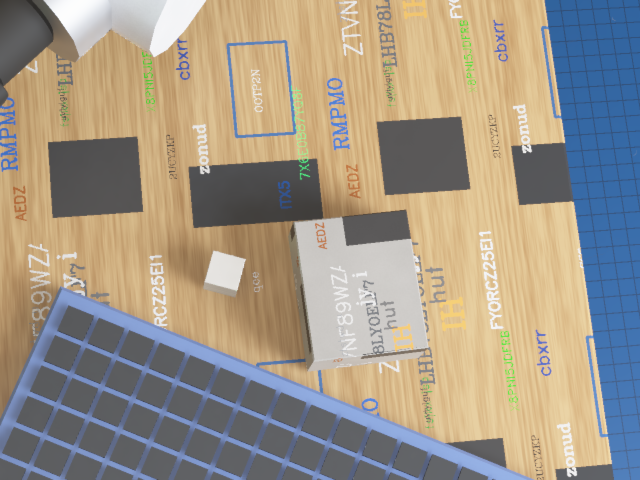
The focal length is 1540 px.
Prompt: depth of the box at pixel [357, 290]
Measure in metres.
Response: The camera is separated from the box at pixel [357, 290] by 0.893 metres.

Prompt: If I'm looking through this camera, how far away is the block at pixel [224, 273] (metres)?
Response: From the look of it, the block at pixel [224, 273] is 0.903 metres from the camera.

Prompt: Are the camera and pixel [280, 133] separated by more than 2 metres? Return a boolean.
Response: false

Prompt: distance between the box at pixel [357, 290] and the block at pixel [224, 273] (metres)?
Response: distance from the box at pixel [357, 290] to the block at pixel [224, 273] is roughly 0.079 metres

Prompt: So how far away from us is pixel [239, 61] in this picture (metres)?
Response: The scene depth at pixel [239, 61] is 0.958 metres.

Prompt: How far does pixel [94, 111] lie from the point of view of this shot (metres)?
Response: The distance between the lens and pixel [94, 111] is 0.940 metres.

